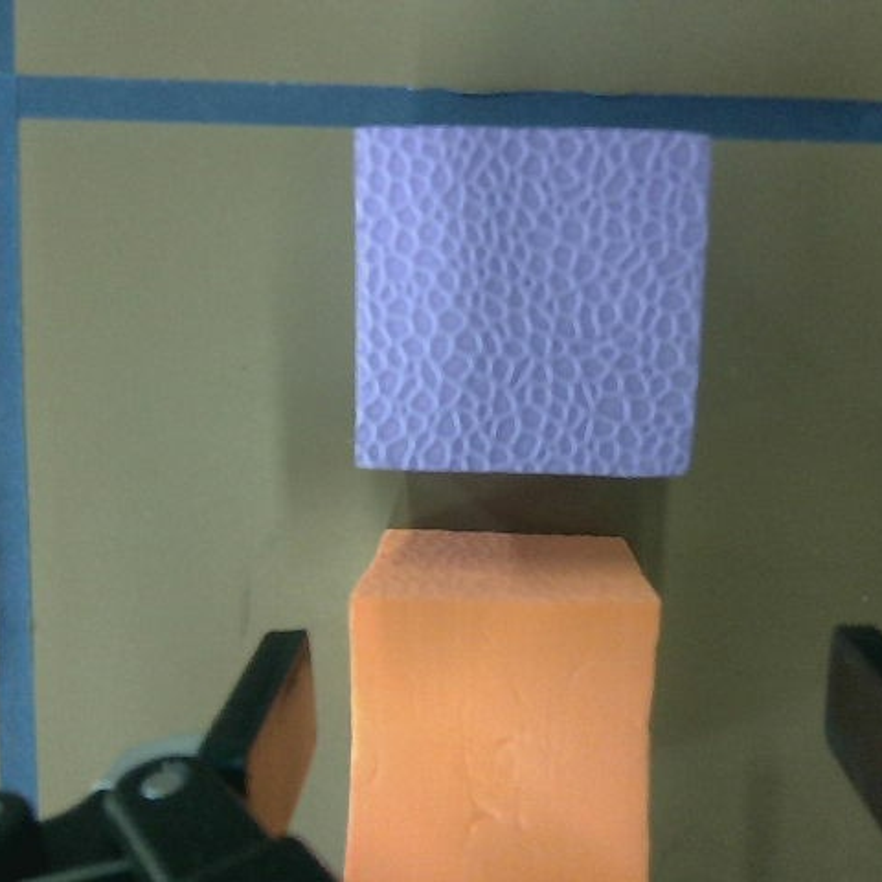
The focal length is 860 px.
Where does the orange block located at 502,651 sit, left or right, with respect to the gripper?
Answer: For alignment with the orange block located at 502,651, the direction of travel is left.
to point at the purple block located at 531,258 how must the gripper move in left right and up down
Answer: For a straight-on approach to the purple block located at 531,258, shift the end effector 0.7 cm left and 7.0 cm up.
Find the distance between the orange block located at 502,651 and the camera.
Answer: The estimated depth of the orange block located at 502,651 from the camera is 16.1 cm.
